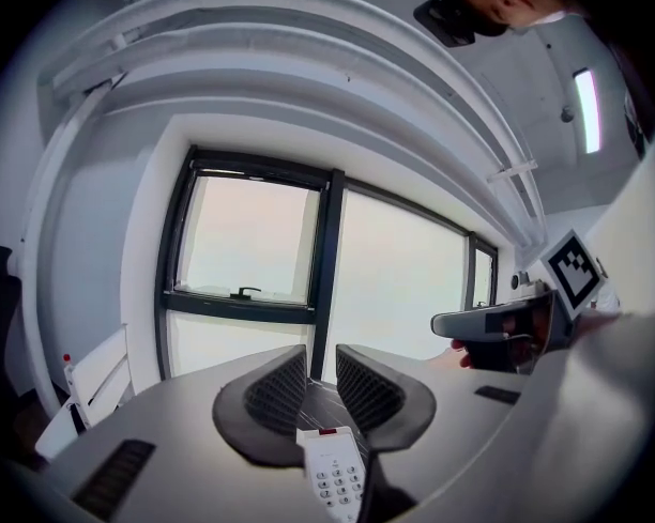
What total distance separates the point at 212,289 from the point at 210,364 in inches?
17.93

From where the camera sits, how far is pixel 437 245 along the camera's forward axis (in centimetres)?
132.3

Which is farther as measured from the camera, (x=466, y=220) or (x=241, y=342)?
(x=466, y=220)

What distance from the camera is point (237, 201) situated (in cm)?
84.3

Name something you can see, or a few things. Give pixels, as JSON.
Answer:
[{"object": "window", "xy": [250, 249]}]

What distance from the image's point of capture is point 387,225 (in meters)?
1.16

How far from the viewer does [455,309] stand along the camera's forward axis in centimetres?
136.7

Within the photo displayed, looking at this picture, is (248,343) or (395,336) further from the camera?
(395,336)

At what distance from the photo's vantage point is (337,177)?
94.7 centimetres

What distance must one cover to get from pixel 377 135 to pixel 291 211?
2.204 feet

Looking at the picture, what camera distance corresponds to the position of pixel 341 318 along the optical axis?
989 mm

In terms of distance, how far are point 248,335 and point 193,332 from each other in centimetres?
33.2

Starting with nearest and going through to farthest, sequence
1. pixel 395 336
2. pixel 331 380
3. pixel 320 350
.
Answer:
pixel 320 350 < pixel 331 380 < pixel 395 336

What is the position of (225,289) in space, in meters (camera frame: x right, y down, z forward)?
(-0.574, 0.155, 0.806)

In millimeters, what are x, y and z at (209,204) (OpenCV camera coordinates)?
(-690, -338, 791)

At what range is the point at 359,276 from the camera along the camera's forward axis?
1.05 meters

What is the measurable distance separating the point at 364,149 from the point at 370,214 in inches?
18.45

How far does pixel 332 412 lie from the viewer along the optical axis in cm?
37.2
